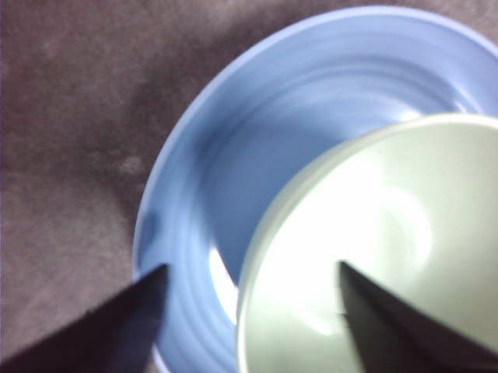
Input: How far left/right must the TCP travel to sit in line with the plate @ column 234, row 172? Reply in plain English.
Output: 1.0 centimetres left or so.
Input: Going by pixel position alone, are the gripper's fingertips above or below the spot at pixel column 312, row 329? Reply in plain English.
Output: In the frame, the gripper's fingertips are above the spot at pixel column 312, row 329.
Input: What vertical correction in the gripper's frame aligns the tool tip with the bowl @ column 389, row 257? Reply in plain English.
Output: You'd move 2.4 centimetres down.
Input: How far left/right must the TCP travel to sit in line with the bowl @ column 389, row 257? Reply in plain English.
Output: 6.6 centimetres right or so.
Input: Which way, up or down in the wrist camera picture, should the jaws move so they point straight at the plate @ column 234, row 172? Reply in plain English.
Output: Move the hand up.
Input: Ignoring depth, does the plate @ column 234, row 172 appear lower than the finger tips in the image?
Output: No.
